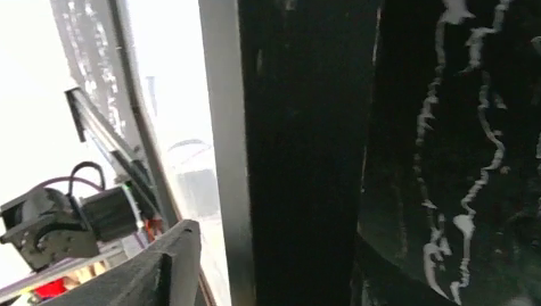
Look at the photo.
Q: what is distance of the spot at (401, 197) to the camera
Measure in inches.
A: 7
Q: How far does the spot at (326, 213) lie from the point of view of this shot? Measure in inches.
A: 4
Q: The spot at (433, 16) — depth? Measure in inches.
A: 6
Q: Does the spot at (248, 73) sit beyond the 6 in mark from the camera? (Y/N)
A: N.
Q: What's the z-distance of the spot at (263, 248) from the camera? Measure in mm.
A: 106
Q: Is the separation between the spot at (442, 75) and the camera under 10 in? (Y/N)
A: Y.
